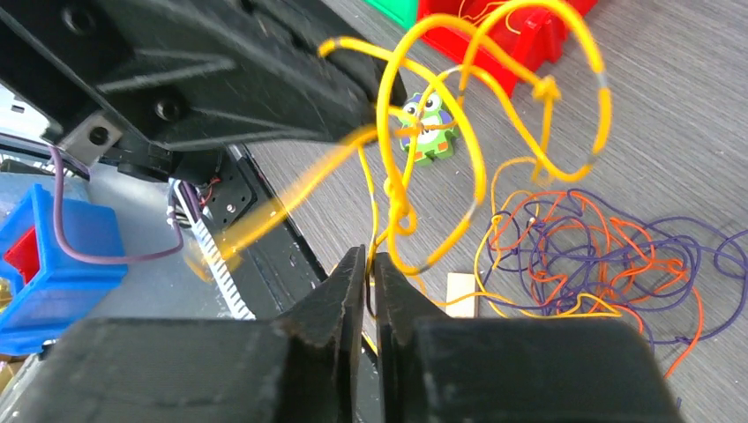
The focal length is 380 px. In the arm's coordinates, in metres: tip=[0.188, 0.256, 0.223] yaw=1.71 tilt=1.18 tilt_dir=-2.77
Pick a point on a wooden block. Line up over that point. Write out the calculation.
Wooden block: at (460, 281)
Where the gripper would land: (490, 282)
Offset right in the picture ~ -0.021 m
Offset up in the picture ~ 0.001 m
Picture right, in the arm's axes = (cos(yaw), sin(yaw)) = (cos(1.71), sin(1.71)) = (-0.139, 0.990)
Picture up, in the arm's axes = (-sin(yaw), cos(yaw)) = (-0.990, -0.139)
Move = offset right * picture right + offset up * picture up = -0.021 * (-0.139, 0.990) + 0.001 * (-0.990, -0.139) = (0.002, -0.021) m
New position = tip + move = (0.188, 0.256) + (0.002, -0.021) = (0.190, 0.235) m
Length of the move = sqrt(0.002**2 + (-0.021)**2) = 0.021 m
Lined up already (within 0.02 m)? 0.021 >= 0.02, so no
